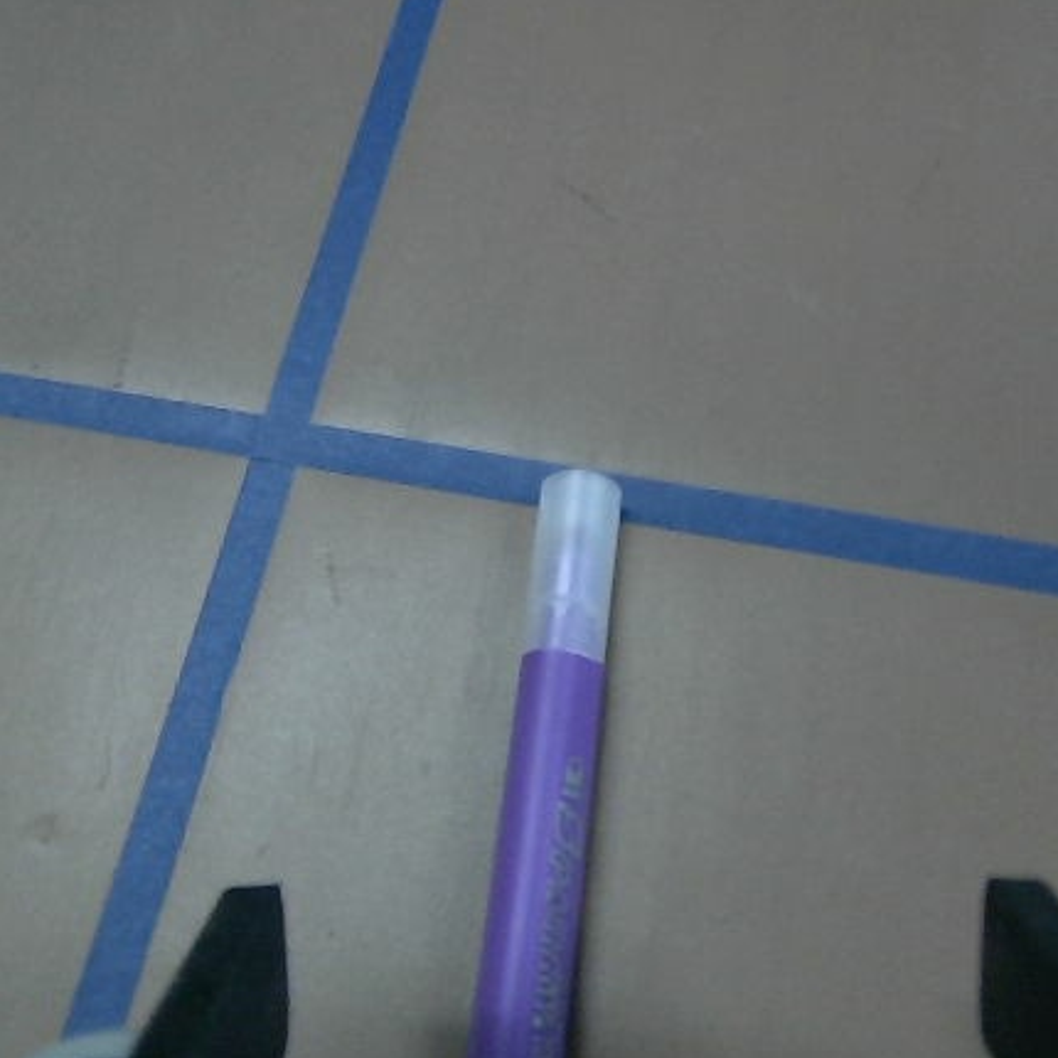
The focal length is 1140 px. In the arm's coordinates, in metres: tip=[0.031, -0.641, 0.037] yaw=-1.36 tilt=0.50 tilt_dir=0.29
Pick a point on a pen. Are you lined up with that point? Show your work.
Pen: at (559, 825)
Spot straight below the gripper: (635, 905)
Gap right in the image ≈ -0.012 m
Gap up in the image ≈ 0.013 m
Image right, in the arm's axes = (cos(yaw), sin(yaw)) = (cos(-1.36), sin(-1.36)) = (0.209, -0.978)
Image up, in the arm's axes = (-sin(yaw), cos(yaw)) = (0.978, 0.209)
Move = gap right · image right + gap up · image up = -0.012 · (0.209, -0.978) + 0.013 · (0.978, 0.209) = (0.010, 0.014) m
Target = tip + move = (0.031, -0.641) + (0.010, 0.014) = (0.041, -0.627) m
Length of the move = √(0.010² + 0.014²) = 0.017 m
Lined up (within 0.02 m)? 0.017 < 0.02, so yes
